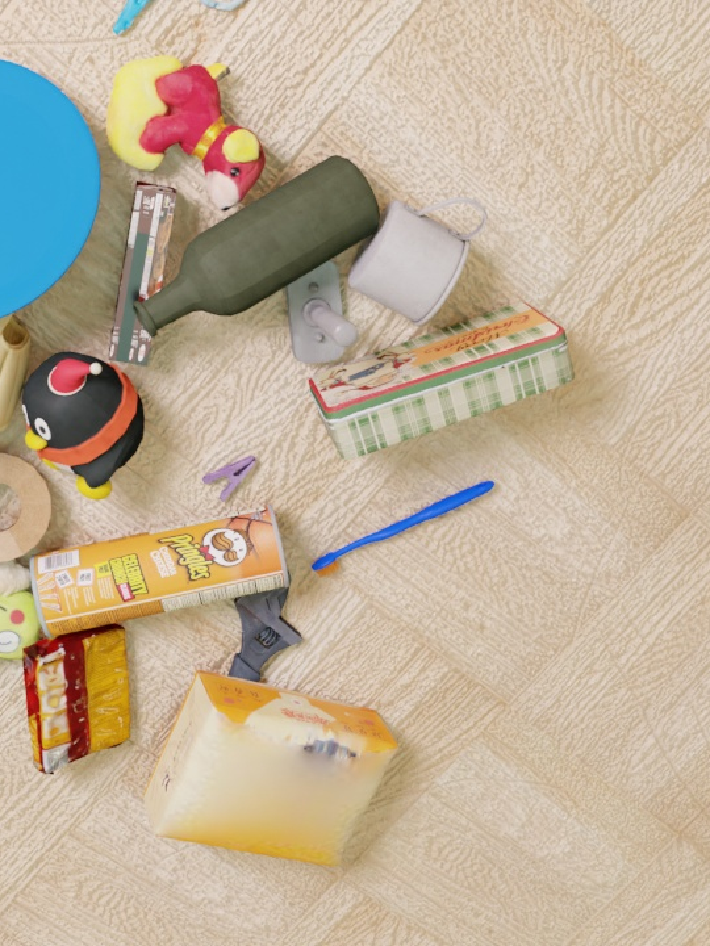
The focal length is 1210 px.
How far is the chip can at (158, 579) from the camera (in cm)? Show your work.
Edge pixels: (33, 597), (282, 547)
Real size across the view ≈ 22.3 cm
Apparent size = √((282 - 33)² + (597 - 547)²) = 254 px
Distance from the camera = focal length × real size / apparent size = 1210 × 22.3 / 254 = 106.2 cm
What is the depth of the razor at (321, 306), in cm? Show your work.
Edge pixels: (324, 263), (323, 364)
Real size across the view ≈ 8.2 cm
Apparent size = √((324 - 323)² + (364 - 263)²) = 101 px
Distance from the camera = focal length × real size / apparent size = 1210 × 8.2 / 101 = 98.2 cm
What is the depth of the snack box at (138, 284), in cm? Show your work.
Edge pixels: (158, 185), (127, 363)
Real size across the view ≈ 14.8 cm
Apparent size = √((158 - 127)² + (363 - 185)²) = 181 px
Distance from the camera = focal length × real size / apparent size = 1210 × 14.8 / 181 = 98.9 cm
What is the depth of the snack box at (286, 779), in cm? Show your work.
Edge pixels: (160, 750), (372, 800)
Real size across the view ≈ 20.1 cm
Apparent size = √((372 - 160)² + (800 - 750)²) = 218 px
Distance from the camera = focal length × real size / apparent size = 1210 × 20.1 / 218 = 111.6 cm
